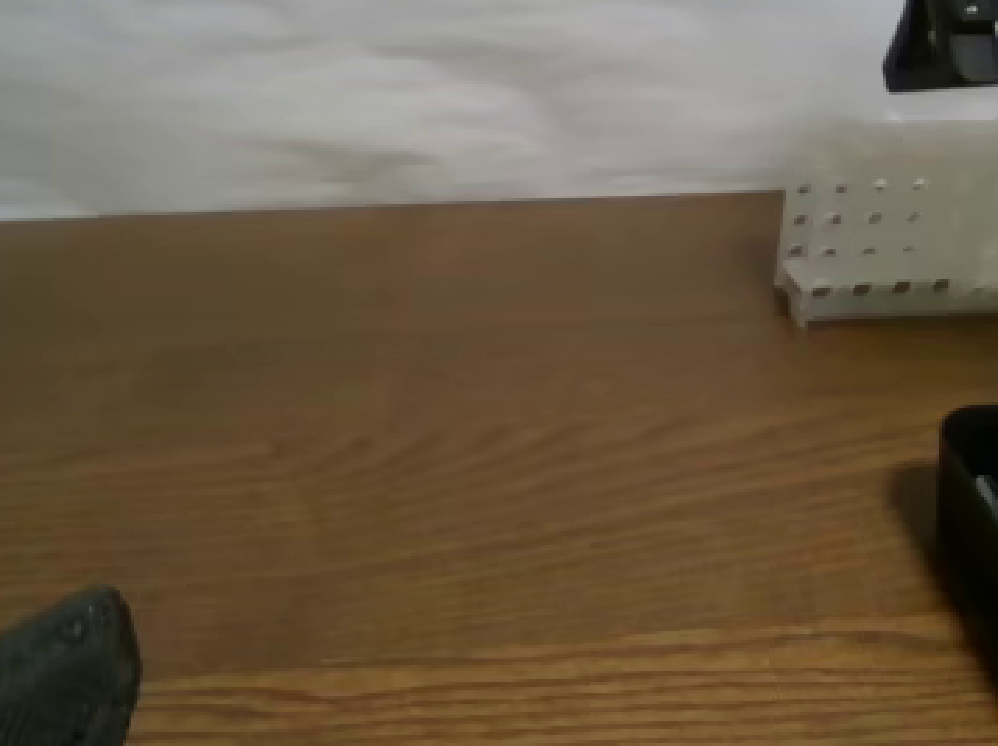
Q1. Do we move right or left to line up with the rack @ (968, 238)?
A1. right

Q2. fingertips to the rack @ (968, 238), forward component along the approach axis only, in centimeters? Leave out the unit.
A2. 38.5

